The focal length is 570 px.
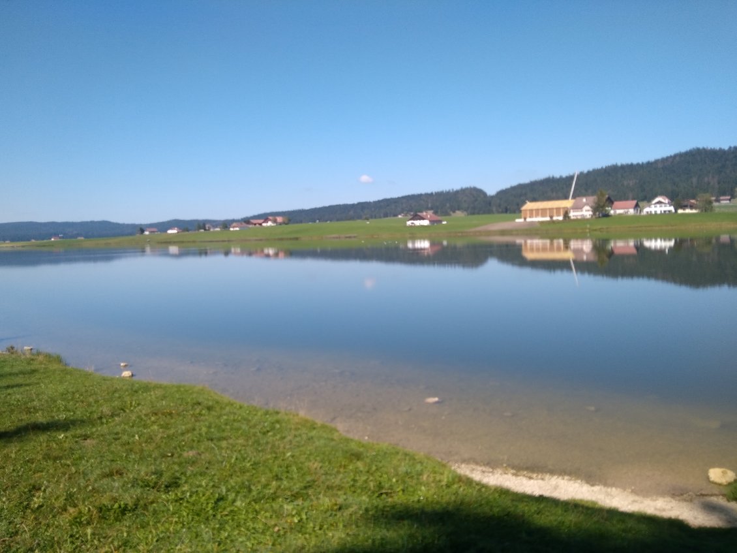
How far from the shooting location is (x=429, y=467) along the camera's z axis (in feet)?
23.2

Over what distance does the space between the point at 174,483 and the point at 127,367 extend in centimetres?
1169

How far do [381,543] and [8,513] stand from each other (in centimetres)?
383

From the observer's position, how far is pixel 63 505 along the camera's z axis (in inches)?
230

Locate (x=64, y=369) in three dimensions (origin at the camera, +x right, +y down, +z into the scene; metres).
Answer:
(-7.49, 2.29, 13.98)

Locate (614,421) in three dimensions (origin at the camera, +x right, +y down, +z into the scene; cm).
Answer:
(452, 266, 1045)

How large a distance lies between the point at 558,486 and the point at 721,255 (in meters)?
39.0

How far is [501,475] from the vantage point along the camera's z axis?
8.25 meters

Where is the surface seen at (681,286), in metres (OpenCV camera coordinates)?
(14.65, 0.46, 26.62)

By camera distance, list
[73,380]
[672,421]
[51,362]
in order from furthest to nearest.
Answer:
[51,362]
[73,380]
[672,421]

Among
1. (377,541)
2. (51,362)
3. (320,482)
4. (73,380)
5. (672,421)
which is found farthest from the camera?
(51,362)

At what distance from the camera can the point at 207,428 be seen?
8438 mm

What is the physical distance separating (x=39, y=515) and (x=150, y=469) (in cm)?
122

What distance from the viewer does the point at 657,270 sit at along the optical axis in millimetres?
32938

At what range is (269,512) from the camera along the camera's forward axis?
219 inches

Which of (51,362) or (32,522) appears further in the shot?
(51,362)

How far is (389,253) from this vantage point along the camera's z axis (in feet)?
208

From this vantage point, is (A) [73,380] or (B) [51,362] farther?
(B) [51,362]

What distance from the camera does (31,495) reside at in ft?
20.0

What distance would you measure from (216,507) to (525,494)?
3.44 meters

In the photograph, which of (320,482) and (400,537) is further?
(320,482)

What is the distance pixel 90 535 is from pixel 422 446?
559cm

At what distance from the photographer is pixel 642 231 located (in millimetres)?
77812
